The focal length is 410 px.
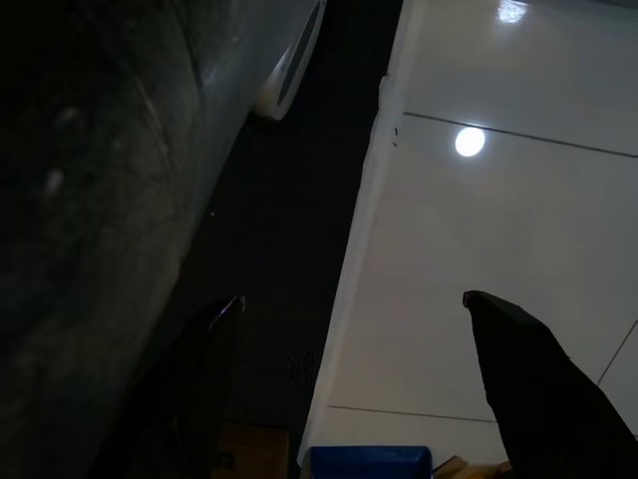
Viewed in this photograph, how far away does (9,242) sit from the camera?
0.206 feet

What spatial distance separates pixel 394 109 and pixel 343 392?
0.510 metres

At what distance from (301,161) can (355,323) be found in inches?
11.48

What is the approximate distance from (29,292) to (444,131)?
55.4 centimetres

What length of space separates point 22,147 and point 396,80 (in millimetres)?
511

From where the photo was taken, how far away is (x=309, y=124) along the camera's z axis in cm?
53.7

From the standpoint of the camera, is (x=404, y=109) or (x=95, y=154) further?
(x=404, y=109)

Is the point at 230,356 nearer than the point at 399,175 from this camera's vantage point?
Yes

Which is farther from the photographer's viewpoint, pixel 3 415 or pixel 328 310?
pixel 328 310

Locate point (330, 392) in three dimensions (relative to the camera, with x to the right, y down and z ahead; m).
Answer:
(0.019, 0.292, 0.747)

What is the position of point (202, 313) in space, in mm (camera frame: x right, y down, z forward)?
(-27, 18, 92)

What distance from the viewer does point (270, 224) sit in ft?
1.940

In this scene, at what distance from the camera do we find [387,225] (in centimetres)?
60.2

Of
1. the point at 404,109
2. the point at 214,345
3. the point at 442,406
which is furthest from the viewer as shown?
the point at 442,406

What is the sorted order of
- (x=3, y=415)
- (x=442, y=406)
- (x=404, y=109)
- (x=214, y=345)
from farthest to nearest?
(x=442, y=406)
(x=404, y=109)
(x=214, y=345)
(x=3, y=415)

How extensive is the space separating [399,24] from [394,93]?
80 mm

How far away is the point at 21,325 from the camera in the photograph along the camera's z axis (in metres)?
0.063

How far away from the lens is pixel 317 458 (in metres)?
0.822

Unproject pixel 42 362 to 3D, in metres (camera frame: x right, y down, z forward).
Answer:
(-0.042, 0.019, 0.061)

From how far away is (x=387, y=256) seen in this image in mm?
625

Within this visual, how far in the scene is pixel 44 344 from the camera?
6.2cm

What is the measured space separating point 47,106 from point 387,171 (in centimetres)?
52.4

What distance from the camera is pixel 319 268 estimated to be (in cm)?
63.0
